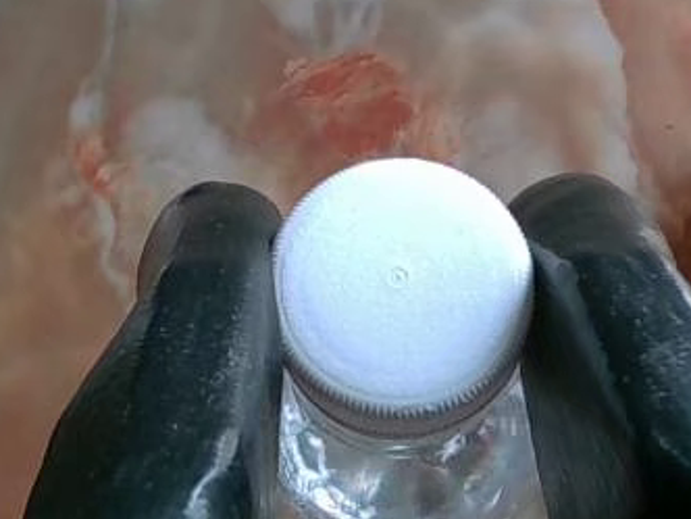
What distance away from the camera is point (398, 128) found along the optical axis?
244 mm

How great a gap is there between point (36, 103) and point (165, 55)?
44 mm

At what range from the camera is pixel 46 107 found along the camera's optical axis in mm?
262

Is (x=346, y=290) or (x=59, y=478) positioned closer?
(x=59, y=478)

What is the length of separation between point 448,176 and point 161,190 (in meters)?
0.169

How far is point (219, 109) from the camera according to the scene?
254 millimetres

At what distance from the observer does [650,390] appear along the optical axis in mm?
63

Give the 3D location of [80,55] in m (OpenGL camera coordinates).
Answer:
(-0.087, 0.067, -0.267)

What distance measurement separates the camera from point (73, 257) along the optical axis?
0.799 ft

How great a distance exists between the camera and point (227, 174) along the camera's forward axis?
246mm

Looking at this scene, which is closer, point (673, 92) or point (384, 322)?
point (384, 322)

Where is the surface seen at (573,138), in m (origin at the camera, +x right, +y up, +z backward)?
(0.065, 0.034, -0.236)

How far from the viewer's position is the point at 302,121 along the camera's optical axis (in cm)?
24.9

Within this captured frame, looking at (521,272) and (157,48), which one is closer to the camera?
(521,272)

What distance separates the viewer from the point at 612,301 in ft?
0.240

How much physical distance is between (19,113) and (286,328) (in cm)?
21.0

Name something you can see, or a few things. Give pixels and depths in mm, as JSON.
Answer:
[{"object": "white cap", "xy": [406, 290], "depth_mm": 85}]

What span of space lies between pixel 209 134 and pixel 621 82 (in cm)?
12.3
